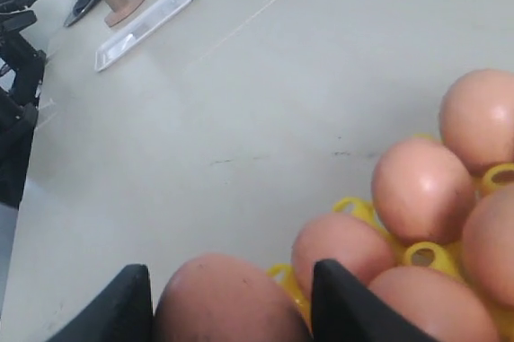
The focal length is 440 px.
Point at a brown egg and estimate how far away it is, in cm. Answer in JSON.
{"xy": [233, 341], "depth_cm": 9.8}
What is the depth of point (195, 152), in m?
0.452
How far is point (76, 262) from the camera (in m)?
0.436
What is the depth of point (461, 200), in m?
0.183
